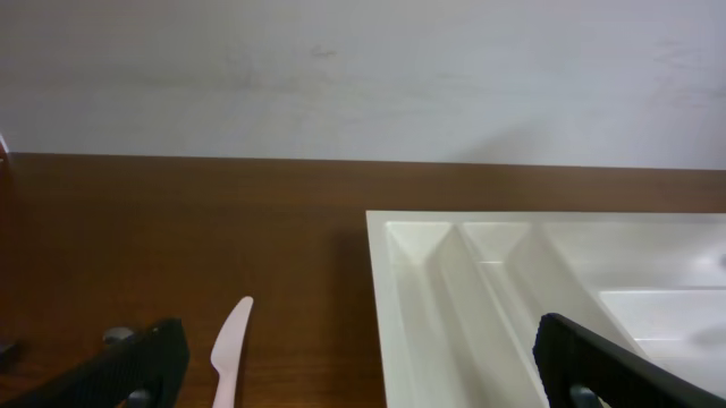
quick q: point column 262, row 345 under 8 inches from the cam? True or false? False.
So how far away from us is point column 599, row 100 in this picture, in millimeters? 590 millimeters.
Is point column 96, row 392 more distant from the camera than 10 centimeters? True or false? False.
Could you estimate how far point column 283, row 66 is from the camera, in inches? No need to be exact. 21 inches.
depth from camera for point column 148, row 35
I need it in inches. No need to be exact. 20 inches.
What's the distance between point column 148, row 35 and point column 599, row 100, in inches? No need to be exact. 27 inches.
